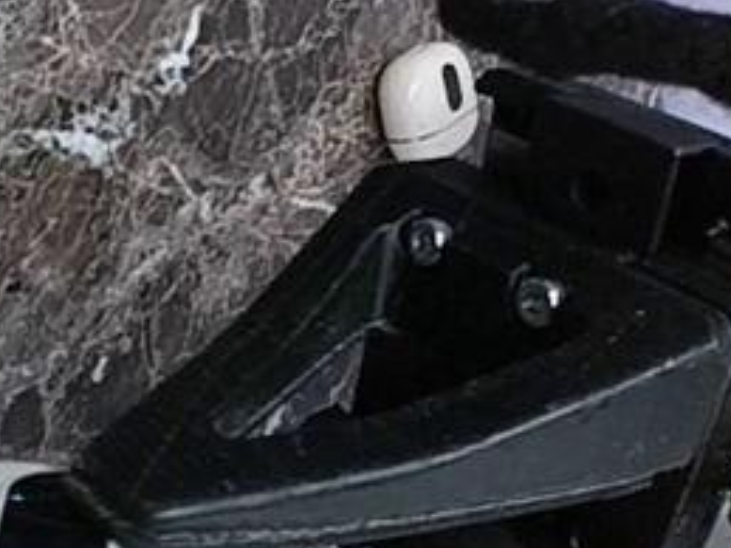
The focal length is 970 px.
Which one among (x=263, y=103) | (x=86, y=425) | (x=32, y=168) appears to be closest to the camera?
(x=32, y=168)

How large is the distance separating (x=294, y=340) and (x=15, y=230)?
0.14 m

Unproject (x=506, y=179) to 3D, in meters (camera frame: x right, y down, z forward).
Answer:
(0.023, -0.015, 0.156)

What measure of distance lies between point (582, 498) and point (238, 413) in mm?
45

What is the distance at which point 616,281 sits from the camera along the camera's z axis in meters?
0.13

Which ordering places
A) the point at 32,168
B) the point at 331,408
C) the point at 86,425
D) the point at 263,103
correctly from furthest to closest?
1. the point at 263,103
2. the point at 86,425
3. the point at 32,168
4. the point at 331,408

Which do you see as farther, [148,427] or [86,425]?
[86,425]

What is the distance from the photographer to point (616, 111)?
0.14 m

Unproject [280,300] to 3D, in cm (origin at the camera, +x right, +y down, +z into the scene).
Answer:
(-1.2, 0.4, 13.2)

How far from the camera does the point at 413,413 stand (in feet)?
0.37

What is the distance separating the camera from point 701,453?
130 mm

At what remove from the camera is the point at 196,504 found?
9.8cm

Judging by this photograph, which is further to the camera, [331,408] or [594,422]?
[331,408]

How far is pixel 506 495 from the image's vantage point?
0.375 feet

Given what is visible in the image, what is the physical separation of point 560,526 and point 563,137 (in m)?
0.06

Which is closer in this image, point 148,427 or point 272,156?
point 148,427

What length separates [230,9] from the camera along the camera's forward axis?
0.30 m

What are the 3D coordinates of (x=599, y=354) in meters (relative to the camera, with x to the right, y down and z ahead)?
(0.029, 0.010, 0.118)

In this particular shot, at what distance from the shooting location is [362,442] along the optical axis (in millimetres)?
109

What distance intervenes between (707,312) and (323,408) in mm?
54

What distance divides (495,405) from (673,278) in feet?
0.12

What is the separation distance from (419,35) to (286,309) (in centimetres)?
29.0

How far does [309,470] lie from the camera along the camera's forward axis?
0.10 m
